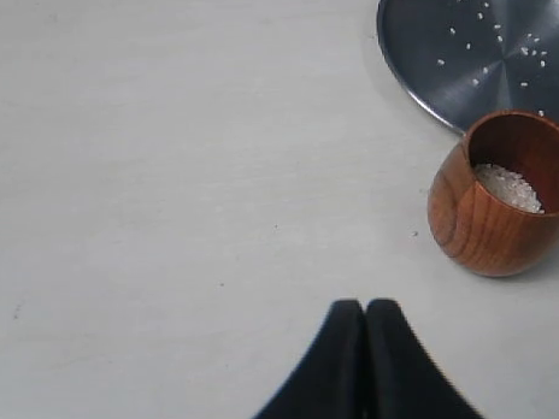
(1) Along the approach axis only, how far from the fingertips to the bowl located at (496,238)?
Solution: 6.7 inches
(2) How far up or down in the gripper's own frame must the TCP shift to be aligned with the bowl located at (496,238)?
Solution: 2.3 inches down
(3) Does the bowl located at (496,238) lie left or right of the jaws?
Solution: right
